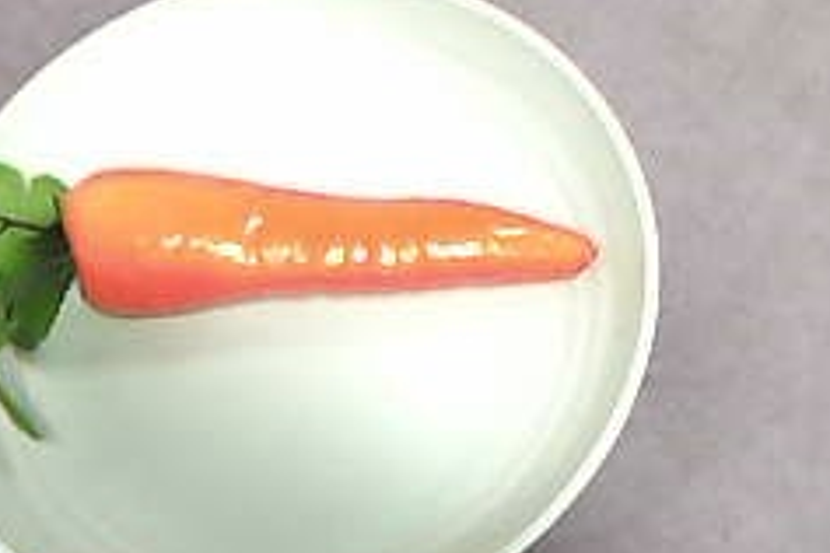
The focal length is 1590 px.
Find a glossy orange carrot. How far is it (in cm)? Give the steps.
Position in the image: (162, 243)
Edges: (68, 241), (593, 241)
Apparent size = 593 − 68 = 525 px
True size ≈ 13.9 cm
Distance = focal length × true size / apparent size = 1590 × 13.9 / 525 = 42.1 cm
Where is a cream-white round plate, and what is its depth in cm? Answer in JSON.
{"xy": [271, 477], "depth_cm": 42.2}
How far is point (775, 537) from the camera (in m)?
0.407
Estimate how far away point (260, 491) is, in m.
0.421
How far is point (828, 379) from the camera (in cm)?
42.3
